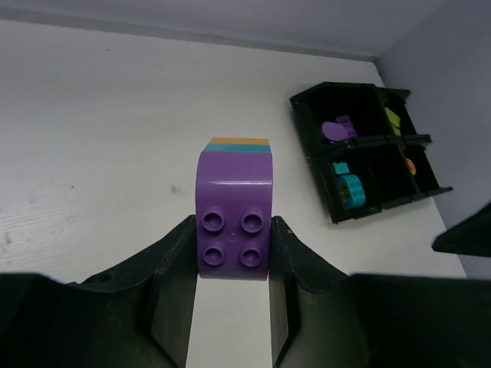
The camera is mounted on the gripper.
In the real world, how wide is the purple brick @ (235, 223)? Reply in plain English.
3.1 cm, roughly.
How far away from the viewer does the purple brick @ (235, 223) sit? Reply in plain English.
Around 12.4 cm.
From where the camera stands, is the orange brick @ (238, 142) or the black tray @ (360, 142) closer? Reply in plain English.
the orange brick
